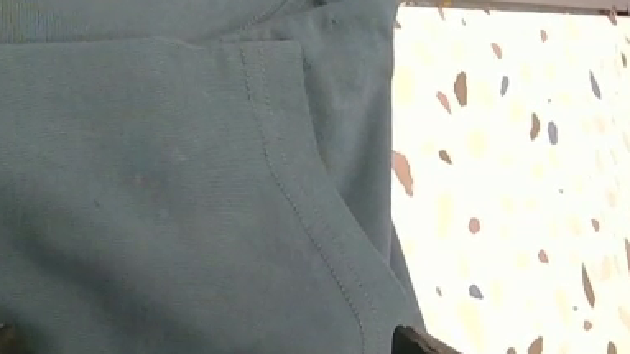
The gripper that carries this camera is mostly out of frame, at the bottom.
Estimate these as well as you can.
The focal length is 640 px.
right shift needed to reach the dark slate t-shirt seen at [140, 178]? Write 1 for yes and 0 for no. 0
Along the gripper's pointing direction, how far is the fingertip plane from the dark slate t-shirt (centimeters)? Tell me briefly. About 4 cm along the axis.
